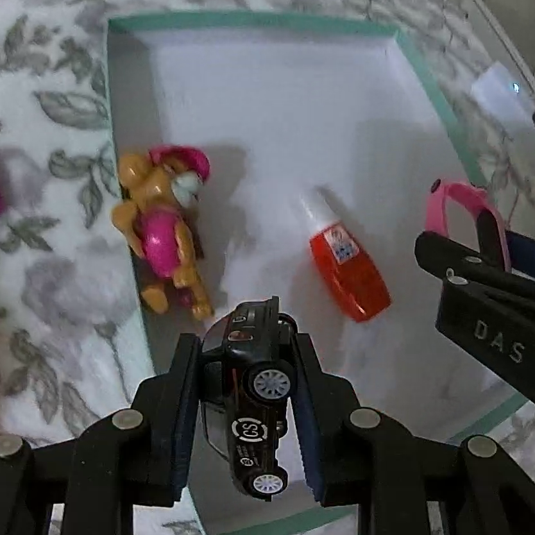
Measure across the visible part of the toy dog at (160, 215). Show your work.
Real size ≈ 7.3 cm
Opposite edges: (159, 146), (162, 312)
Apparent size = sqrt((162 - 159)^2 + (312 - 146)^2) = 166 px
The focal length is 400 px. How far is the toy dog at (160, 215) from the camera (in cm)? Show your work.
Depth = focal length * real size / apparent size = 400 * 7.3 / 166 = 17.6 cm
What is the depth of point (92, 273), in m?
0.18
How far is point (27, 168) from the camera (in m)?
0.19
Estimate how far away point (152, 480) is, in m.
0.06
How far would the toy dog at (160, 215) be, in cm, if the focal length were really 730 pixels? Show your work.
Depth = focal length * real size / apparent size = 730 * 7.3 / 166 = 32.1 cm
